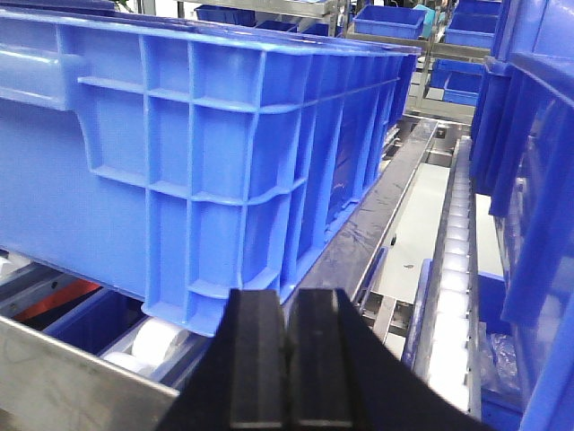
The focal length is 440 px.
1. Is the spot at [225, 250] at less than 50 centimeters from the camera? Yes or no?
yes
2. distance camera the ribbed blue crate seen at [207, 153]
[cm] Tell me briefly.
The z-distance from the camera to the ribbed blue crate seen at [207, 153] is 22.1 centimeters.
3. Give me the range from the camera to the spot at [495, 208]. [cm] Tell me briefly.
The range from the camera to the spot at [495, 208] is 48.8 centimeters.
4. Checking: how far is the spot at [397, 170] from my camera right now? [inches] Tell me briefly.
Measured from the camera, the spot at [397, 170] is 22.5 inches away.
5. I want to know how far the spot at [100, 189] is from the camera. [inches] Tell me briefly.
The spot at [100, 189] appears at a camera distance of 10.2 inches.
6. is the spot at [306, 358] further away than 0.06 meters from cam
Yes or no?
yes
